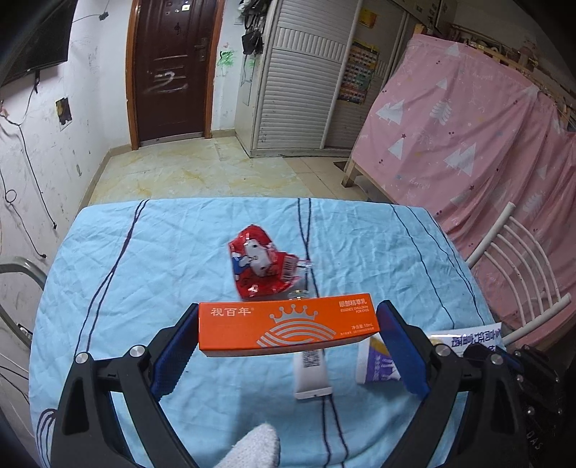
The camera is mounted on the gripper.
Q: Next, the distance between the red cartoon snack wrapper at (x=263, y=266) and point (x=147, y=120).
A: Somewhere around 2418 mm.
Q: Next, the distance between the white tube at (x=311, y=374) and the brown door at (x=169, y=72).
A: Somewhere around 2444 mm.
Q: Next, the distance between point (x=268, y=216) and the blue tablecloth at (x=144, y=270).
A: Somewhere around 151 mm.
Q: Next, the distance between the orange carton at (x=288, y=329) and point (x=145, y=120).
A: Somewhere around 2497 mm.
